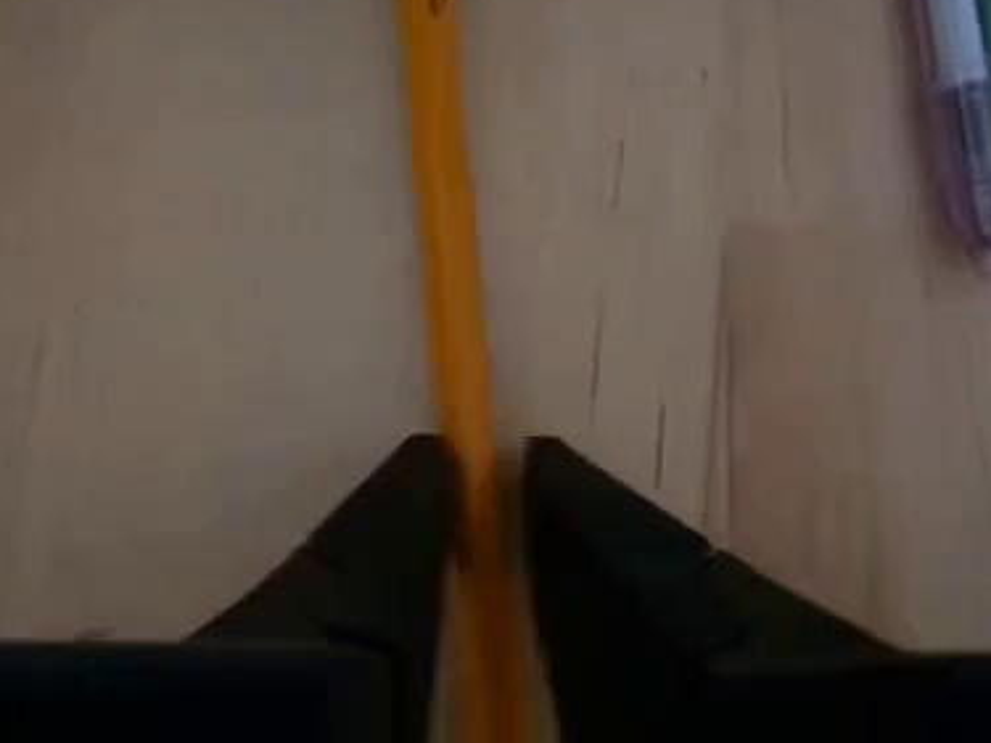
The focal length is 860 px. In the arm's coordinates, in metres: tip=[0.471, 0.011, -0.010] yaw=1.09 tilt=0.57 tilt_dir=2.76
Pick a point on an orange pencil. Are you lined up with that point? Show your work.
Orange pencil: at (434, 199)
Where the gripper would land: (496, 489)
Error right in the image ≈ -0.007 m
Error up in the image ≈ 0.038 m
Image right, in the arm's axes = (cos(yaw), sin(yaw)) = (cos(1.09), sin(1.09)) = (0.462, 0.887)
Image up, in the arm's axes = (-sin(yaw), cos(yaw)) = (-0.887, 0.462)
Move = error right * image right + error up * image up = -0.007 * (0.462, 0.887) + 0.038 * (-0.887, 0.462) = (-0.037, 0.011) m
Goal = tip + move = (0.471, 0.011) + (-0.037, 0.011) = (0.434, 0.022) m
Distance to move = sqrt((-0.037)^2 + 0.011^2) = 0.039 m
Lined up (within 0.02 m)? 0.039 >= 0.02, so no
